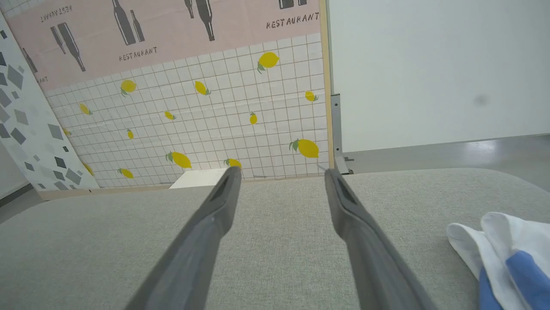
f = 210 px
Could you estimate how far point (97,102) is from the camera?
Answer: 0.914 metres
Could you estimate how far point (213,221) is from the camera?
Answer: 0.076 metres
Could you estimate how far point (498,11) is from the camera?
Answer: 0.715 metres
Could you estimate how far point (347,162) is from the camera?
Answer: 1.067 metres
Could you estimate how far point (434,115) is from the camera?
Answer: 0.910 metres
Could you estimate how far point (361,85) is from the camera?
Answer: 0.901 metres
